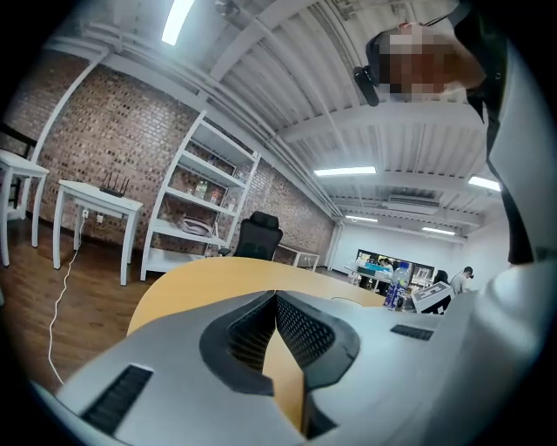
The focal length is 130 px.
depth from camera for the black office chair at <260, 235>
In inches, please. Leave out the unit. 57.4
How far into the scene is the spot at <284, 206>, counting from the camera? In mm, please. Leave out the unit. 3250
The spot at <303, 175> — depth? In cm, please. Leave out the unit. 305.0
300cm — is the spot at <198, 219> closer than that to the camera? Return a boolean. true
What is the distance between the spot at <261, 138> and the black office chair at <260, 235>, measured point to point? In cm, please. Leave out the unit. 182.3
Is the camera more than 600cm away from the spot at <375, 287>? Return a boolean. false
